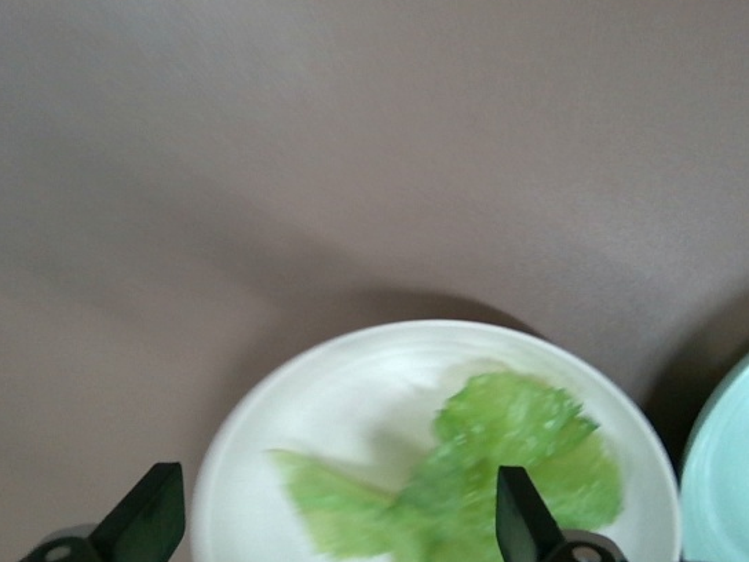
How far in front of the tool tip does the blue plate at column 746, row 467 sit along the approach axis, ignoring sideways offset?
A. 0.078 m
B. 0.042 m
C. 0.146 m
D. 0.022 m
A
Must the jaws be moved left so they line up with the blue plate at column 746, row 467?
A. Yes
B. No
B
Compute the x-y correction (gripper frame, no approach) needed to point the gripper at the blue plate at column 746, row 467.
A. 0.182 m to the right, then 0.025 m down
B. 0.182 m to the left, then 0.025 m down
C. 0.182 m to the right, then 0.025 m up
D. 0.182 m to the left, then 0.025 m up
A
